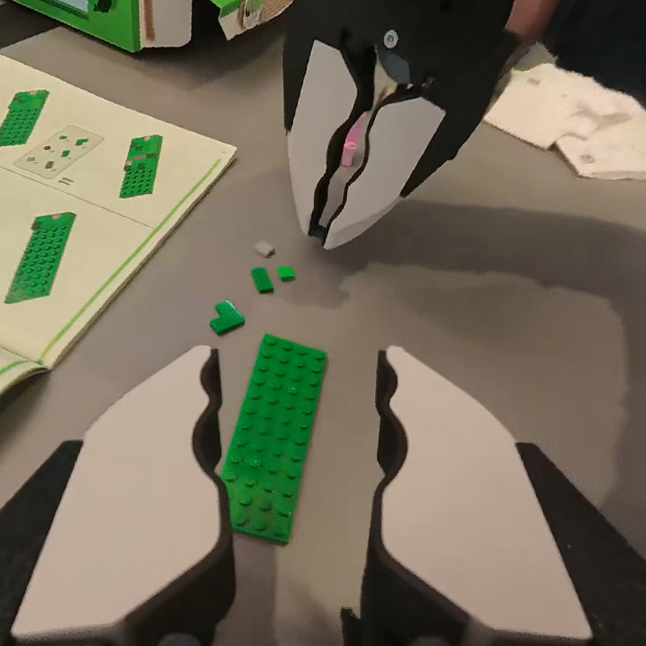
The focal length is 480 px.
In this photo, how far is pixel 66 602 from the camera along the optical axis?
0.191ft

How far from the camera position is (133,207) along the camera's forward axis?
10.90 inches

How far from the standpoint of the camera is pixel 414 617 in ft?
0.21

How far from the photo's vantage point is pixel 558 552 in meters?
0.07

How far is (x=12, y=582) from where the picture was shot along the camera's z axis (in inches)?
2.36

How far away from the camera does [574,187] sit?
42.9 centimetres

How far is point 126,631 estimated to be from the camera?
0.06m

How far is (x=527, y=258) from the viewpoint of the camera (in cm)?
34.3

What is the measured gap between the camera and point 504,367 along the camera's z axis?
0.27 metres
